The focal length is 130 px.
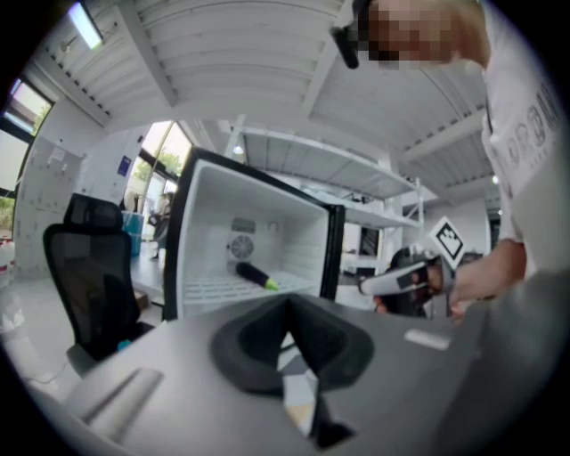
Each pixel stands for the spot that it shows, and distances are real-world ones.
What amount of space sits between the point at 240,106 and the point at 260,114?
12.21 inches

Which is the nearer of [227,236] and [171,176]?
[227,236]

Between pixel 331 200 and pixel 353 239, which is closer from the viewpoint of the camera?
pixel 331 200

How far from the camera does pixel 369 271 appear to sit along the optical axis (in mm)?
3224

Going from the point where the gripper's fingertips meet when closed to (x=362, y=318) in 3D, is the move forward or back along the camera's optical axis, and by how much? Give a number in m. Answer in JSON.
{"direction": "back", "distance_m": 0.055}

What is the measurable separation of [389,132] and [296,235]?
7.841 ft

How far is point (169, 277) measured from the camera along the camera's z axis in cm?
16.0

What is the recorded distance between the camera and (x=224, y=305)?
22.1cm

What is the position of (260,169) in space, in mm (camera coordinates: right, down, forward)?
(-294, -664, 1447)

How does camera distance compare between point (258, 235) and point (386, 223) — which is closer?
point (258, 235)

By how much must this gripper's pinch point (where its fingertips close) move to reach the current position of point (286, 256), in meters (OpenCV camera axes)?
(-0.008, 0.059, 0.416)

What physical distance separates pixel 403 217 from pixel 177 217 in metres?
1.577

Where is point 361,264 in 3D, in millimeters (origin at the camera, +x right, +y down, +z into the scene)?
(552, 275, 900)

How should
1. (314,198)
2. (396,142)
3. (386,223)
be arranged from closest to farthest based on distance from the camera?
(314,198), (386,223), (396,142)

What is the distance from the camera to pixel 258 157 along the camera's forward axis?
1183mm

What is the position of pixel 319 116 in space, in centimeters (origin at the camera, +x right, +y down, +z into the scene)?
(44.6, -151.3, 148.5)

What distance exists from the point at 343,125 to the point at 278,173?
123.8 cm

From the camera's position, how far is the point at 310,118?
1.455 metres

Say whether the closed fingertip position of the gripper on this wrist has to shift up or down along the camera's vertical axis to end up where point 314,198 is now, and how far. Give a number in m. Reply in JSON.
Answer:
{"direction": "up", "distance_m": 0.139}

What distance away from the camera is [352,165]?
1062mm

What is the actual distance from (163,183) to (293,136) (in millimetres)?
4854

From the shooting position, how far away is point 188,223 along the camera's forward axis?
0.606ft

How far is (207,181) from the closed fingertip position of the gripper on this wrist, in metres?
0.261

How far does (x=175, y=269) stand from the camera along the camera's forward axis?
16.7 centimetres

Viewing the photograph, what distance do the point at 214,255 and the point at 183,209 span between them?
250 mm

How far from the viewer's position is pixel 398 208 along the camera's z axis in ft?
5.182

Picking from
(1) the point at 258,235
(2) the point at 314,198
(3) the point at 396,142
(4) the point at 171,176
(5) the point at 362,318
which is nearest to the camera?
(5) the point at 362,318
